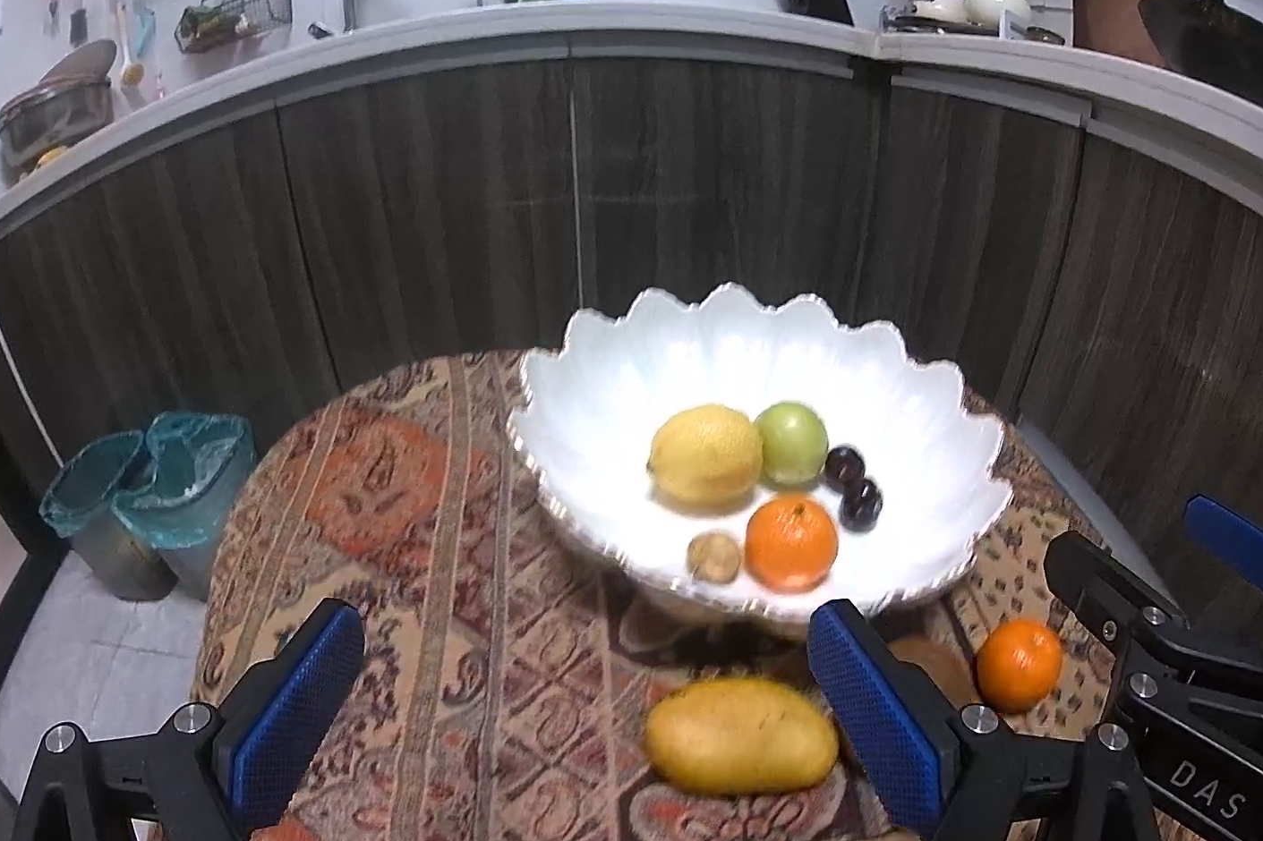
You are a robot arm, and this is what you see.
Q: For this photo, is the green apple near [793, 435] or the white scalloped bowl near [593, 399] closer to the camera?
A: The green apple
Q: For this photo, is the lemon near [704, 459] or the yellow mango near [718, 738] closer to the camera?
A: The yellow mango
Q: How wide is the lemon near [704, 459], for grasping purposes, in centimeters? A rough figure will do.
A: 6cm
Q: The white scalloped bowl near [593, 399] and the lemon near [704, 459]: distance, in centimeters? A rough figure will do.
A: 10cm
